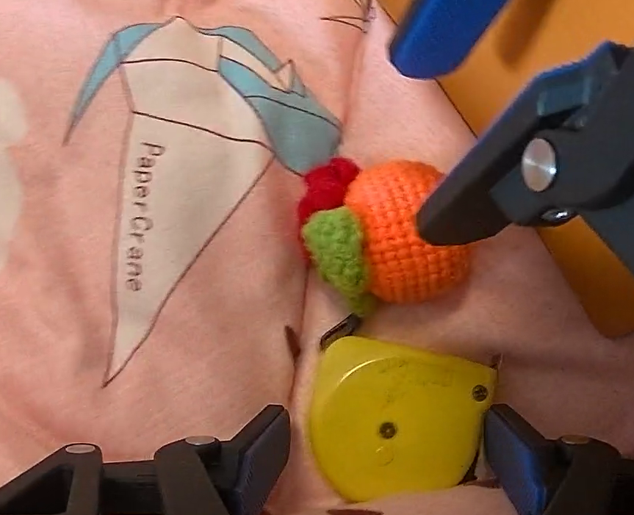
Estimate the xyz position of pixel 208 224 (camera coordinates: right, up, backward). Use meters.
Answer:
(-0.033, 0.010, -0.159)

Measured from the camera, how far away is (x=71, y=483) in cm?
8.2

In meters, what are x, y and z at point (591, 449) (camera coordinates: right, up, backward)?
(0.049, -0.035, -0.084)

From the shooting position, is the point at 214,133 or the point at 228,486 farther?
the point at 214,133

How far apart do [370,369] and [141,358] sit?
66 millimetres

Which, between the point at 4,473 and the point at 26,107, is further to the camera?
the point at 26,107

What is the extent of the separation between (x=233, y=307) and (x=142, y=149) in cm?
5.9

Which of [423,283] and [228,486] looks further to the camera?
[423,283]

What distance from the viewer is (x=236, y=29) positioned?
187mm

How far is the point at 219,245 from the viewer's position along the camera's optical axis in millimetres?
159

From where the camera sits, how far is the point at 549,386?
0.485 feet

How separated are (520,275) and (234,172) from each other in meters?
0.093

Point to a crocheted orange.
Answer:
(403, 237)

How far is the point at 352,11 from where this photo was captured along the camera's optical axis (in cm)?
19.7

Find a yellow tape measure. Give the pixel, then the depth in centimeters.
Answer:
[396, 421], 12.3 centimeters

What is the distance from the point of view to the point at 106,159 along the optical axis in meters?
0.162

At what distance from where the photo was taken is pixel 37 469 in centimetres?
8.1

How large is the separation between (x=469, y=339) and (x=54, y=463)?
0.115 m

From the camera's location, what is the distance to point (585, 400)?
145 mm
